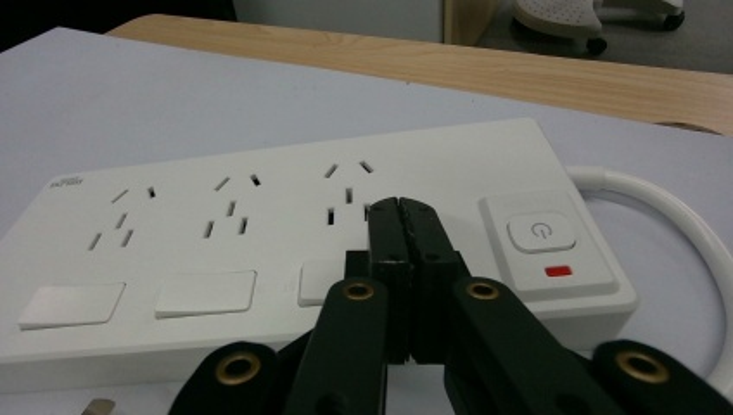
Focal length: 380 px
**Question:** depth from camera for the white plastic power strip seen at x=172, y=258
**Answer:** It's 12.6 cm away.

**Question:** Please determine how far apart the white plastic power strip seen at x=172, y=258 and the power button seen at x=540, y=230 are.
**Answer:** Estimated: 11.8 cm.

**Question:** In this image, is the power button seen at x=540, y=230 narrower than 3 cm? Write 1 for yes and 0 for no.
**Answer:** 1

